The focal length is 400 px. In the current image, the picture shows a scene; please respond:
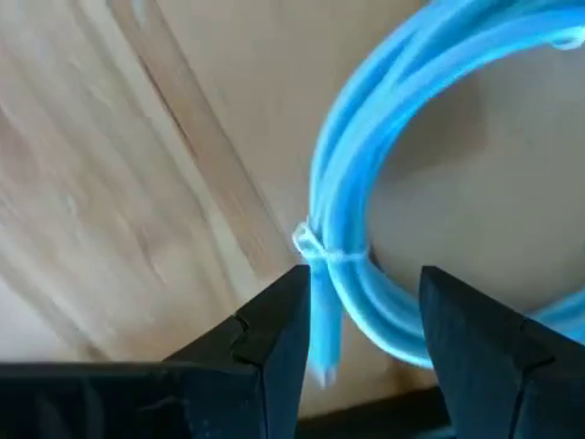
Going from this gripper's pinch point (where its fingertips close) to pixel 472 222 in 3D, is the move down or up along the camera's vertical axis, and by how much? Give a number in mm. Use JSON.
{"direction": "up", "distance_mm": 19}

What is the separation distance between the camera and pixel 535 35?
9.2cm

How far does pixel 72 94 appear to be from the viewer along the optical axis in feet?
0.397

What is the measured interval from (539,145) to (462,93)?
0.032 m

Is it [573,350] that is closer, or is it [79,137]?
[573,350]

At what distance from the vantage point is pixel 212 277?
0.152m

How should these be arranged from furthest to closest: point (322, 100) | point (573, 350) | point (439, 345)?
point (322, 100), point (439, 345), point (573, 350)

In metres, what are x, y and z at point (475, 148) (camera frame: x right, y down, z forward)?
(0.059, -0.023, 0.121)

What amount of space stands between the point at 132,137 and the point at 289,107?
0.049 meters

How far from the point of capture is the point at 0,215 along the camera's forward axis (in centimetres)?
14.3

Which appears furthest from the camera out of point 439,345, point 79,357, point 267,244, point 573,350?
point 79,357

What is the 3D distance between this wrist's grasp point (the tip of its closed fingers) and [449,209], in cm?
4.7

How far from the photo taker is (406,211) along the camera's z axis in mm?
133

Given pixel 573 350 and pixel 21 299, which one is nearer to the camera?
pixel 573 350

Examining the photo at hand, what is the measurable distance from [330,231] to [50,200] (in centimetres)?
9.5

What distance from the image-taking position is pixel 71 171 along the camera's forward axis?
0.438ft

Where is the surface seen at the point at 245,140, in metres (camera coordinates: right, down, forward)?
(-0.014, -0.024, 0.125)

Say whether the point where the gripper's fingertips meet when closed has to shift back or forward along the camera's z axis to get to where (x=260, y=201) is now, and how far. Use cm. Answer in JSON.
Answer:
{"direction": "forward", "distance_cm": 2.7}

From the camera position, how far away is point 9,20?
11.2 cm

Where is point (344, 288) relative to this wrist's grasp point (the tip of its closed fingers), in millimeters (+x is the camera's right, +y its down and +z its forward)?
(-5, 1, 13)

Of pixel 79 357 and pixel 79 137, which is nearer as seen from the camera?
pixel 79 137

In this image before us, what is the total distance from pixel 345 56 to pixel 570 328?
123mm

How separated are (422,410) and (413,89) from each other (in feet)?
0.481

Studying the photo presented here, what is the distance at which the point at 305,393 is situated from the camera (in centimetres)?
18.2

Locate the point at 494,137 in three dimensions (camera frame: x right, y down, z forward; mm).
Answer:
(64, -26, 119)

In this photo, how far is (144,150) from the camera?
128 millimetres

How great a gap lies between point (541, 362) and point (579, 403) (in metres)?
0.012
